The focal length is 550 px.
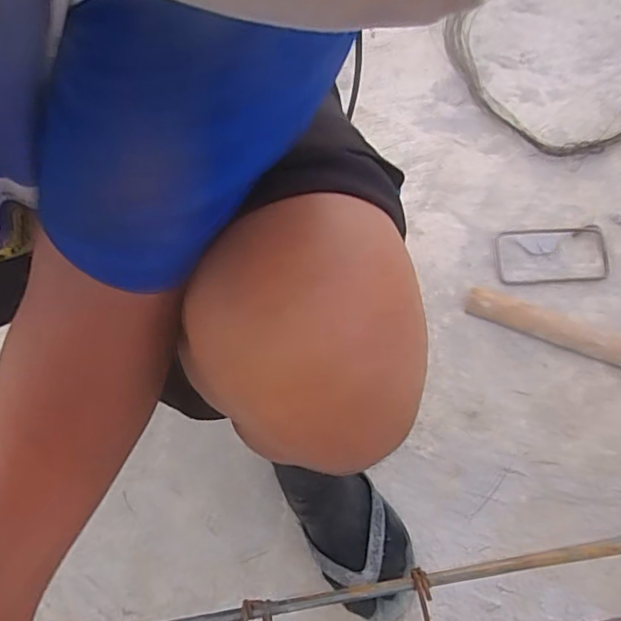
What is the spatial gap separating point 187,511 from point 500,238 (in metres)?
0.59

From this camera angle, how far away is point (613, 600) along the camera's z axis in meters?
0.63

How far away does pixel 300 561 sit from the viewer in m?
0.65

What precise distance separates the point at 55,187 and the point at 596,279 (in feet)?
2.68

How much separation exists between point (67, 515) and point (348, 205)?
224mm

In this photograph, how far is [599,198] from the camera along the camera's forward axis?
889mm

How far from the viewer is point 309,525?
62.1cm

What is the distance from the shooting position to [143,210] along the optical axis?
0.780 feet

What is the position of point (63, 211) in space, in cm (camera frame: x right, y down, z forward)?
(-10.4, -4.1, 24.0)

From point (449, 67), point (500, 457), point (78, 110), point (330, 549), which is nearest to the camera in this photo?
point (78, 110)

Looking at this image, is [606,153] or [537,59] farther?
[537,59]

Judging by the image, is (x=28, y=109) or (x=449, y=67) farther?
(x=449, y=67)

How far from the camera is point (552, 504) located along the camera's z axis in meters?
0.68

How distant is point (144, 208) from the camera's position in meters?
0.24

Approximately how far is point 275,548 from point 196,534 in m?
0.10

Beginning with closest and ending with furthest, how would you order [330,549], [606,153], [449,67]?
[330,549], [606,153], [449,67]

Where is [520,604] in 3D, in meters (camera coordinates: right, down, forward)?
(0.247, 0.345, 0.618)

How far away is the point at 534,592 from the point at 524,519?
0.08 m

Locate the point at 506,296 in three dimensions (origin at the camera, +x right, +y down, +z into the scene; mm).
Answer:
(294, -19, 825)

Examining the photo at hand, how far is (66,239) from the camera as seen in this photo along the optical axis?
0.817ft

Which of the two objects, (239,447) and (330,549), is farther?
(239,447)

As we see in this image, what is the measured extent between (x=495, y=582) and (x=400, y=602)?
0.388ft

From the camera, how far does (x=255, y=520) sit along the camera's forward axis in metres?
0.68
